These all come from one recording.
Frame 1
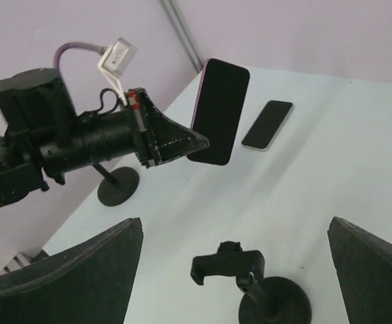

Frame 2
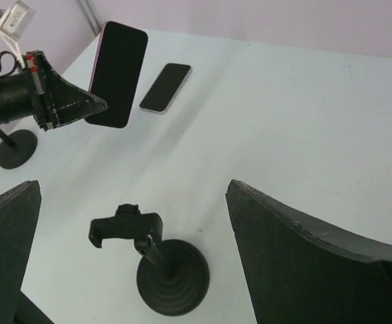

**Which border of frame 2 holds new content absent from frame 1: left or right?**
right

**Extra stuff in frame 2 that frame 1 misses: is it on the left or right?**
right

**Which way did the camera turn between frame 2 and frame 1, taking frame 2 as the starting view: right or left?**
left

